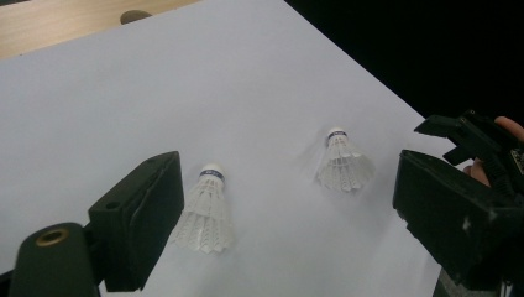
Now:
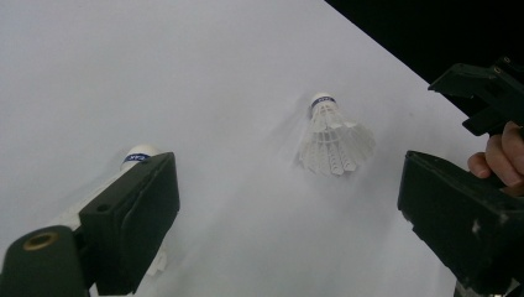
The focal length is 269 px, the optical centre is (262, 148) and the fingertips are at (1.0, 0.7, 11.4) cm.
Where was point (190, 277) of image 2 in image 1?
[239, 262]
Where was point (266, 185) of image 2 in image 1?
[293, 196]
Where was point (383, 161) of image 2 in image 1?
[382, 181]
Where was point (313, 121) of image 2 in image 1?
[329, 150]
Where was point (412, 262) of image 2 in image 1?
[401, 261]
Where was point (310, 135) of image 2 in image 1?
[327, 160]
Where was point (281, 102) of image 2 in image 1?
[304, 133]
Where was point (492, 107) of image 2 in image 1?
[462, 145]
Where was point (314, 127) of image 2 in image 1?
[330, 154]
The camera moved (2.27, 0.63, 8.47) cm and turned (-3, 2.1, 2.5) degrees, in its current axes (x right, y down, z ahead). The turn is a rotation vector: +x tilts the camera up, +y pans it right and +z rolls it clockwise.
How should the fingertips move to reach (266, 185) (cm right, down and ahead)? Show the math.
Match in image 1: (293, 196)
Lens distortion: small
Corrected for the turn = (293, 196) rotated by (3, -2.1, -2.5) degrees = (285, 180)
Parallax in x = 285 - 266 = 19 px
Pixels from centre = 285 - 262 = 23 px
Depth = (focal length * move right - pixels from centre * move ahead) / parallax = (269 * 2.27 - 23 * 8.47) / 19 = (610.63 - 194.81) / 19 = 415.82 / 19 = 21.9 cm
Right of the camera = (x - centre x) * depth / focal length = (266 - 262) * 21.9 / 269 = 0.3 cm
Down from the camera = (y - centre y) * depth / focal length = (185 - 148) * 21.9 / 269 = 3.0 cm
From the fingertips = (right, down, depth) - fingertips = (0.3, 3.0, 21.9) - (1.0, 0.7, 11.4) = (-0.7, 2.3, 10.5) cm
If I closed now, would that point be between the fingertips? no
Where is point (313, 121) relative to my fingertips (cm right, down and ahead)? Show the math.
Match in image 1: (329, 150)
Lens distortion: small
Corrected for the turn = (329, 150) rotated by (3, -2.1, -2.5) degrees = (318, 133)
Parallax in y = 133 - 121 = 12 px
Pixels from centre = 133 - 148 = -15 px
Depth = (focal length * move down - pixels from centre * move ahead) / parallax = (269 * 0.63 - (-15) * 8.47) / 12 = (169.47 - (-127.05)) / 12 = 296.52 / 12 = 24.7 cm
Right of the camera = (x - centre x) * depth / focal length = (313 - 262) * 24.7 / 269 = 4.7 cm
Down from the camera = (y - centre y) * depth / focal length = (121 - 148) * 24.7 / 269 = -2.5 cm
From the fingertips = (right, down, depth) - fingertips = (4.7, -2.5, 24.7) - (1.0, 0.7, 11.4) = (3.7, -3.2, 13.3) cm
If I closed now, would that point be between the fingertips? no
